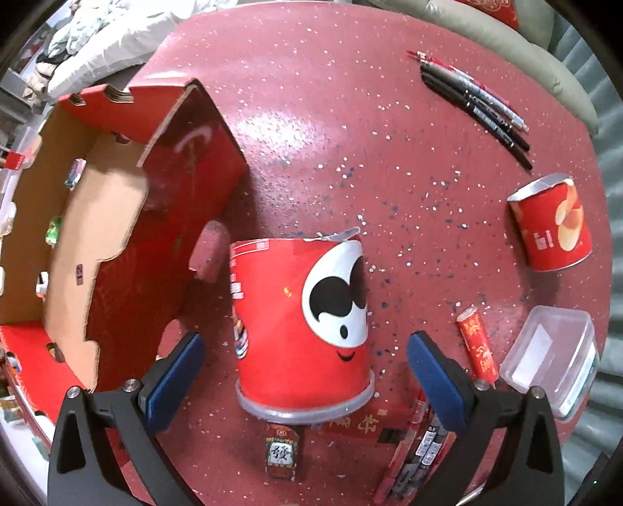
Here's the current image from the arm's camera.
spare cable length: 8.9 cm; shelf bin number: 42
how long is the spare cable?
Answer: 8.9 cm
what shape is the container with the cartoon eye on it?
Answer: It's roughly a cylinder, like a short wide can.
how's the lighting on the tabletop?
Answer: Bright, with some glare near the top
camera to the red paper tube at pixel [477, 346] longer than camera to the red speckled table at pixel [311, 116]? (Y/N)
Answer: N
How far from the camera would you say the spot at pixel [281, 453] is? Tell me briefly.
Answer: It's 14.4 cm away.
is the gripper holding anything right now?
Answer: No, its jaws are open and nothing is between the blue pads.
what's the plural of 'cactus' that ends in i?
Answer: Cacti
